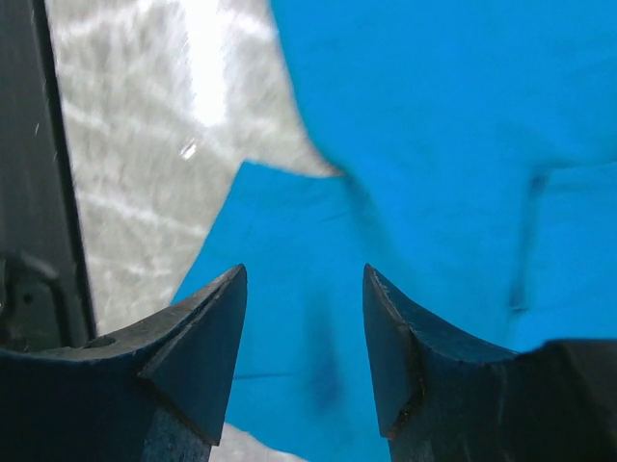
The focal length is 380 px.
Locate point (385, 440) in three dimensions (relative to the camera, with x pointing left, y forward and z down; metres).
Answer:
(-0.018, 0.097, 0.055)

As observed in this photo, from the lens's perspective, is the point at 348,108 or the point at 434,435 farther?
the point at 348,108

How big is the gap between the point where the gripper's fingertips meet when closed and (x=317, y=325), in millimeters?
102

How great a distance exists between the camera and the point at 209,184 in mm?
232

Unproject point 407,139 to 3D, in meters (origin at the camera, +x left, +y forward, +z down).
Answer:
(-0.055, 0.227, -0.054)

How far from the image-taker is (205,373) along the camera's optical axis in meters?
0.10

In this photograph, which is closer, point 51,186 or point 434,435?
point 434,435

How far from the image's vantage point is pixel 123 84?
224mm

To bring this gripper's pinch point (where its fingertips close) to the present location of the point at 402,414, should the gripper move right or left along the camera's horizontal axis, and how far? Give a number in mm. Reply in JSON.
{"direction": "right", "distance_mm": 23}

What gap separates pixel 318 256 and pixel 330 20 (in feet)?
0.46

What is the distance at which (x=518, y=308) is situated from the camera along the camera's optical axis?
23.6cm

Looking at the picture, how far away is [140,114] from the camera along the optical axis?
0.23 metres

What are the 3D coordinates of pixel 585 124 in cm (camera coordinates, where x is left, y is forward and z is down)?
(-16.3, 22.6, -6.3)

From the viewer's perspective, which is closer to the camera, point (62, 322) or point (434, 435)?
point (434, 435)

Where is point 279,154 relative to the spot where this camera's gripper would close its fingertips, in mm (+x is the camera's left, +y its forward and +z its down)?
(17, 81, -64)

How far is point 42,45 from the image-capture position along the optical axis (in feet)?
0.72

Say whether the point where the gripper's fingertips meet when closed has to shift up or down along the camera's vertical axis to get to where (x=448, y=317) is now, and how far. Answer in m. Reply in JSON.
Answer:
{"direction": "down", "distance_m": 0.038}

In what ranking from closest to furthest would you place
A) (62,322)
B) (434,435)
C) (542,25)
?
(434,435)
(542,25)
(62,322)

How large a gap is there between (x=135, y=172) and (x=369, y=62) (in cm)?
15.6

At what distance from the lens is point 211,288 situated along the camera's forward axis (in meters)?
0.12

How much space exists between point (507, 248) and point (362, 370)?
120mm

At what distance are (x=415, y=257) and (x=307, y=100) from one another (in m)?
0.12

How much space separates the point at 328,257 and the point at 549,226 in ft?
0.45

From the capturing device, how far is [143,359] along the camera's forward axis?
0.06 metres

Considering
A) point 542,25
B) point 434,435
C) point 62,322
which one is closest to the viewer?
point 434,435

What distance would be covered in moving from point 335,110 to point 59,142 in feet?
0.55

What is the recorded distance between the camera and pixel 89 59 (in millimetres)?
222
